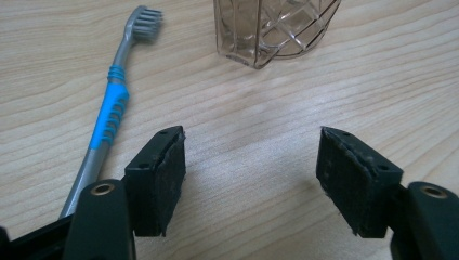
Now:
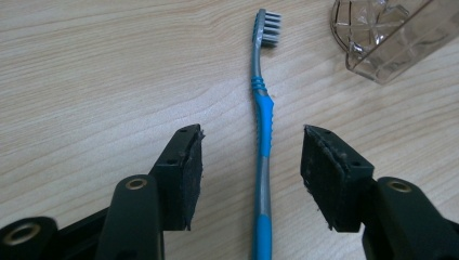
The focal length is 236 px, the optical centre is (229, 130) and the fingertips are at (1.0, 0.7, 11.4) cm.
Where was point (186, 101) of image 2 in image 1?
[34, 94]
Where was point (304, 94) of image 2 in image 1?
[177, 86]
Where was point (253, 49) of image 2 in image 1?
[122, 40]
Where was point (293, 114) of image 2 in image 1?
[158, 107]
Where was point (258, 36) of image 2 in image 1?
[129, 28]
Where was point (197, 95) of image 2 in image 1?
[49, 89]
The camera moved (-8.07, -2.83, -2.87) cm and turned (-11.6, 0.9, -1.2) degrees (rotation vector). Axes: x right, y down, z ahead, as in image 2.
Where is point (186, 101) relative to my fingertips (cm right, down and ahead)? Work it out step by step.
In image 1: (34, 94)
Lens distortion: small
Corrected for the turn = (34, 94) rotated by (11.6, -0.9, 1.2) degrees = (18, 37)
Disparity in x = 18 - 186 = -168 px
Pixels from centre = 18 - 229 = -211 px
Depth = (focal length × move right - pixels from centre × move ahead) / disparity = (236 × (-8.07) - (-211) × (-2.87)) / (-168) = (-1904.52 - 605.57) / (-168) = -2510.09 / (-168) = 14.9 cm
Right of the camera = (x - centre x) × depth / focal length = (186 - 229) × 14.9 / 236 = -2.7 cm
Down from the camera = (y - centre y) × depth / focal length = (101 - 130) × 14.9 / 236 = -1.8 cm
Offset = (right, down, depth) - fingertips = (-2.7, -1.8, 14.9) - (1.0, 0.7, 11.4) = (-3.7, -2.5, 3.5) cm
Between the fingers? no
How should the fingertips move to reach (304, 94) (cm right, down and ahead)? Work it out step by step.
In image 1: (177, 86)
Lens distortion: small
Corrected for the turn = (177, 86) rotated by (11.6, -0.9, 1.2) degrees = (171, 32)
Disparity in x = 171 - 304 = -133 px
Pixels from centre = 171 - 229 = -58 px
Depth = (focal length × move right - pixels from centre × move ahead) / disparity = (236 × (-8.07) - (-58) × (-2.87)) / (-133) = (-1904.52 - 166.46) / (-133) = -2070.98 / (-133) = 15.6 cm
Right of the camera = (x - centre x) × depth / focal length = (304 - 229) × 15.6 / 236 = 5.0 cm
Down from the camera = (y - centre y) × depth / focal length = (94 - 130) × 15.6 / 236 = -2.4 cm
Offset = (right, down, depth) - fingertips = (5.0, -2.4, 15.6) - (1.0, 0.7, 11.4) = (4.0, -3.1, 4.2) cm
Between the fingers? no
